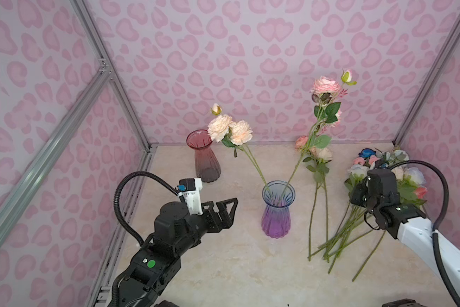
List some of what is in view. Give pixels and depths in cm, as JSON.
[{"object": "purple blue glass vase", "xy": [279, 195], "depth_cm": 82.7}, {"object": "peach carnation flower stem", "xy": [234, 135], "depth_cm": 70.8}, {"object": "red glass vase", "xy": [207, 166], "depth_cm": 103.5}, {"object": "left aluminium frame profile", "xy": [107, 75], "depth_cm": 90.7}]
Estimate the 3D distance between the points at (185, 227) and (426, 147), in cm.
101.8
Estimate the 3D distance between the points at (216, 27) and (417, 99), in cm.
83.0
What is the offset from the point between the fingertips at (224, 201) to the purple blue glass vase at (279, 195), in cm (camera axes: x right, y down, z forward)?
16.1, -0.7, 9.8
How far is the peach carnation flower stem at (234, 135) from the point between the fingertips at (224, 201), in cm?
18.6
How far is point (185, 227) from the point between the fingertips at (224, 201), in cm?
19.2
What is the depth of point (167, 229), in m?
0.505
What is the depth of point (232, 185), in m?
1.086
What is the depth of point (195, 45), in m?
0.924
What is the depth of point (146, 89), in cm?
104.7
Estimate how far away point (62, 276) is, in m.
0.756
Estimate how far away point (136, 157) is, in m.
1.202
